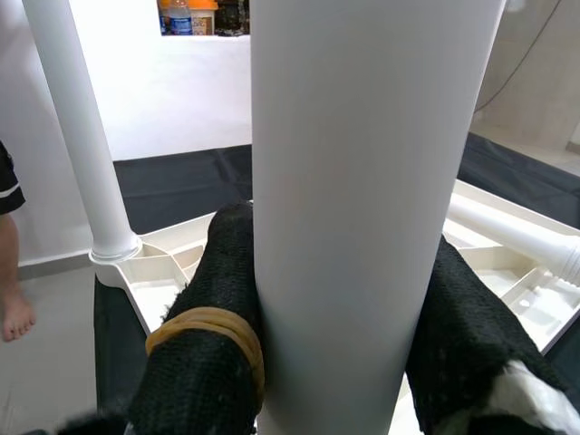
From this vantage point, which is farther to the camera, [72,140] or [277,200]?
[72,140]

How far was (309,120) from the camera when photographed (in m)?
0.052

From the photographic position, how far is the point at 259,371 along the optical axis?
0.059 metres

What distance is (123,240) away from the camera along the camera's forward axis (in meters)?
0.390

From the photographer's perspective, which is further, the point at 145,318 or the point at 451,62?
the point at 145,318

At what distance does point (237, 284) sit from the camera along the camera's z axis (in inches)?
2.48

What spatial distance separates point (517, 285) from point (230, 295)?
38.7 centimetres

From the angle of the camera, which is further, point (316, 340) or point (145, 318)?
point (145, 318)

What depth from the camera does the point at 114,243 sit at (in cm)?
38.7

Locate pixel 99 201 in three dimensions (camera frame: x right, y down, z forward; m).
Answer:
(-0.191, -0.007, 0.370)

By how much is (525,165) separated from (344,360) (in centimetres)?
79.1

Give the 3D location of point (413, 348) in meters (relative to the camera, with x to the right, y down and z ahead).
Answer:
(0.023, 0.025, 0.067)

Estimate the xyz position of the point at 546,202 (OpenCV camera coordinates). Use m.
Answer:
(0.411, -0.010, 0.586)

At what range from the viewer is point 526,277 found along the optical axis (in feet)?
1.214

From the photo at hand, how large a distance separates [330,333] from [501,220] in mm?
434

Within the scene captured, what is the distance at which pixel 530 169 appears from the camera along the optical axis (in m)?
0.697

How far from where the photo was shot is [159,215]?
20.26 inches

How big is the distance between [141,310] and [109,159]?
15.0 centimetres

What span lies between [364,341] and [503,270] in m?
0.429

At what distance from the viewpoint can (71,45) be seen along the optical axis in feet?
1.018

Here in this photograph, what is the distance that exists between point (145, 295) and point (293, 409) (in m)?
0.338
